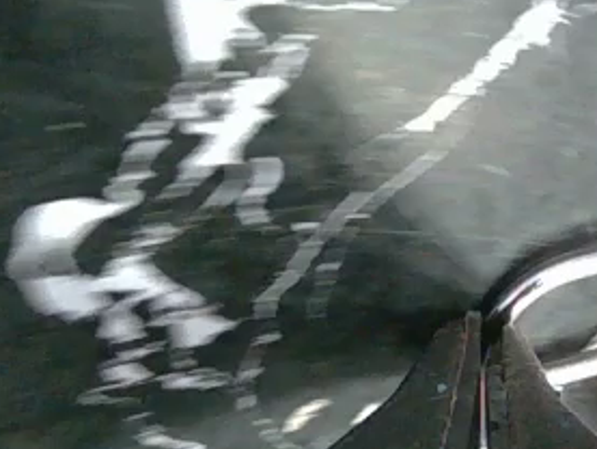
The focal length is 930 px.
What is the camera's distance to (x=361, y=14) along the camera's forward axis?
4.14 inches

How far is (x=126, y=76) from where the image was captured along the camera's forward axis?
101 mm

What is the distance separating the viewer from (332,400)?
146mm

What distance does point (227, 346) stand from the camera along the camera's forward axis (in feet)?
0.429

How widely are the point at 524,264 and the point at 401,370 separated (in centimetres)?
2.6

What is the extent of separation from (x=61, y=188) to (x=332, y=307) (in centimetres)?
4.2

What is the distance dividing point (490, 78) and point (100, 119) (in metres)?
0.047

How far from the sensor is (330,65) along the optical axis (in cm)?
10.8

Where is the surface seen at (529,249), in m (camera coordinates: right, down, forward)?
(0.036, 0.004, 0.141)

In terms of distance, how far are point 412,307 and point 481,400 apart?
0.027m

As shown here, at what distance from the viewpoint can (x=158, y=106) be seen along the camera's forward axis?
10.5 cm

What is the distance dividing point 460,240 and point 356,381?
0.093ft

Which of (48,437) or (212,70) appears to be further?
(48,437)

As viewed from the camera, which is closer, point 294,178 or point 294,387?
point 294,178

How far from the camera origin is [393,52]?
0.360ft

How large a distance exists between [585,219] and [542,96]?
2.8cm

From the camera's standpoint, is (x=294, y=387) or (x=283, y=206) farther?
(x=294, y=387)

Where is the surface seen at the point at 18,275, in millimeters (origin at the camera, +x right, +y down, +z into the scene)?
(-30, 6, 112)

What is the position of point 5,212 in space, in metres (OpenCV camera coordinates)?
(-0.030, -0.001, 0.107)

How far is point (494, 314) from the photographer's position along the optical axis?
5.46 inches

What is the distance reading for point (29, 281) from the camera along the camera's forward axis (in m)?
0.113
